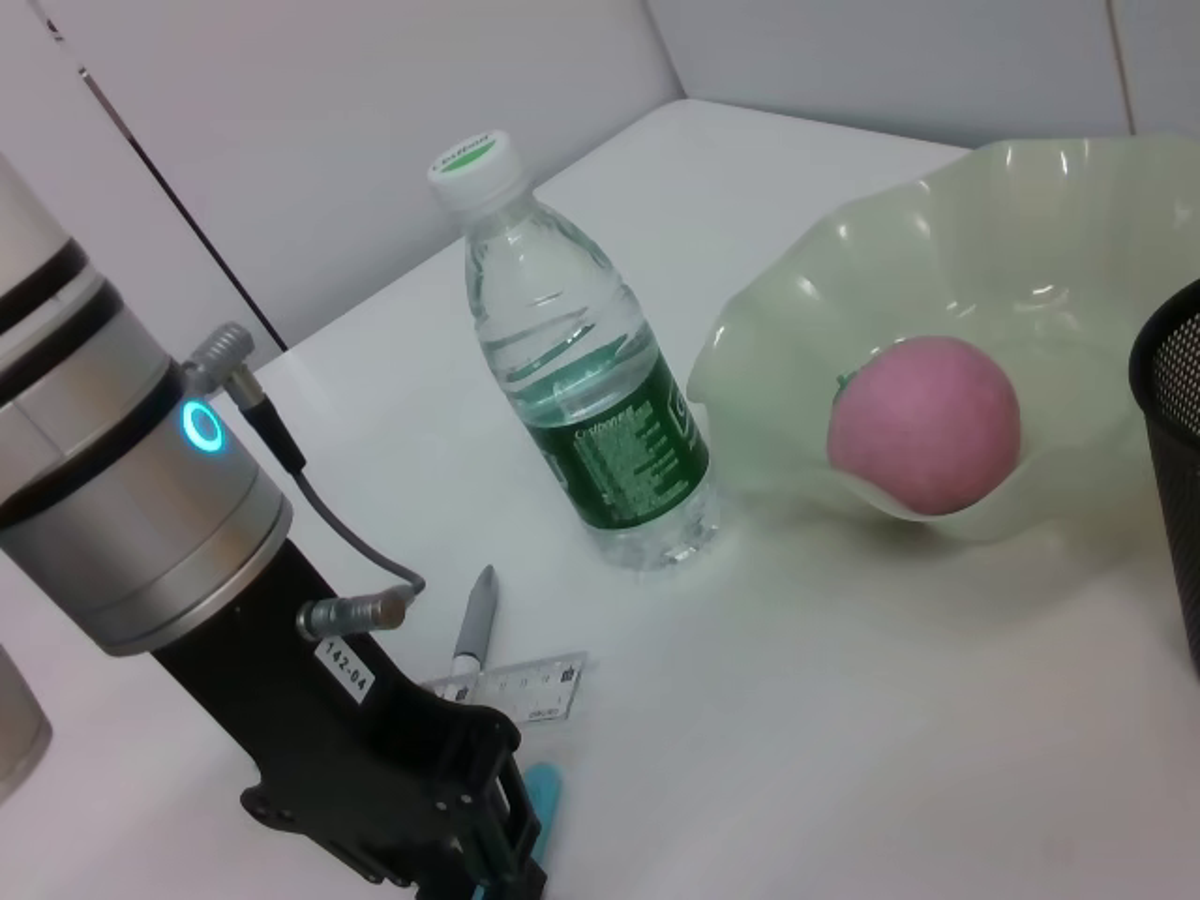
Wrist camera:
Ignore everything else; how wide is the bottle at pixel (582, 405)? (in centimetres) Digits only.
5.9
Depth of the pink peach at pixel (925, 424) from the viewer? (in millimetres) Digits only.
377
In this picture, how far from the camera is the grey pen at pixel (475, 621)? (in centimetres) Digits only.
46.4
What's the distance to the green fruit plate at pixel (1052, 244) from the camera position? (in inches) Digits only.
18.3
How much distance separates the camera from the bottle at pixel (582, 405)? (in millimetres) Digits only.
407
